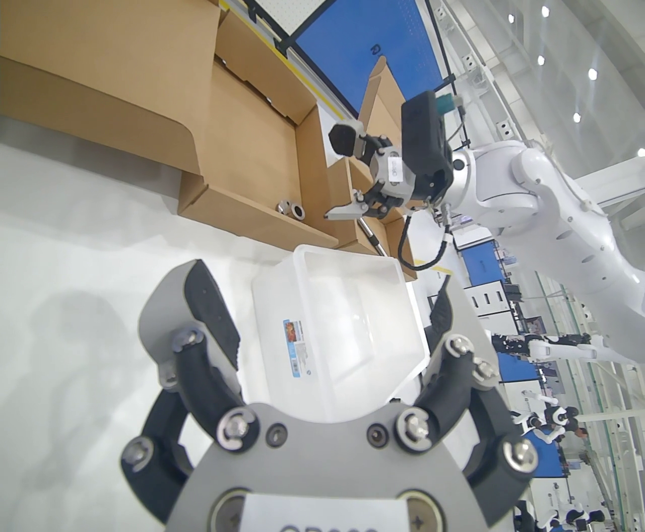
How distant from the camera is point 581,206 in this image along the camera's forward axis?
264mm

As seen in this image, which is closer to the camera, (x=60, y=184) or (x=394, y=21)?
(x=60, y=184)

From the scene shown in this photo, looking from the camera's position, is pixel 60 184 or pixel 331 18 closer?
pixel 60 184

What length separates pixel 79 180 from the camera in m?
0.202

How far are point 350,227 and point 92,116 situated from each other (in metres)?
0.367

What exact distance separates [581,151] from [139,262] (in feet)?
21.374

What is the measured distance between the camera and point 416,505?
0.044m

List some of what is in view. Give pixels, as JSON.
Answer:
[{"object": "clear bin", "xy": [348, 352]}]

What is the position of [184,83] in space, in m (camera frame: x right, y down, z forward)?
(-0.148, -0.194, 0.242)

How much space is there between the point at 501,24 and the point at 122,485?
7143 millimetres

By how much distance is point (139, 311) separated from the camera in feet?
0.698

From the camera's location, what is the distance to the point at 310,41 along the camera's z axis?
219.6 cm

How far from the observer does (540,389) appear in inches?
153.22

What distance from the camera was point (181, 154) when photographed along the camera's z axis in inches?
7.71

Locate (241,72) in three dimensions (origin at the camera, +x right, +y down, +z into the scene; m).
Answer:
(-0.142, -0.331, 0.395)

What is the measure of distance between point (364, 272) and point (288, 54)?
105.99 inches

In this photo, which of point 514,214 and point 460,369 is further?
point 514,214

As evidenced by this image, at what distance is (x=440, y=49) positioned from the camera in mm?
2654
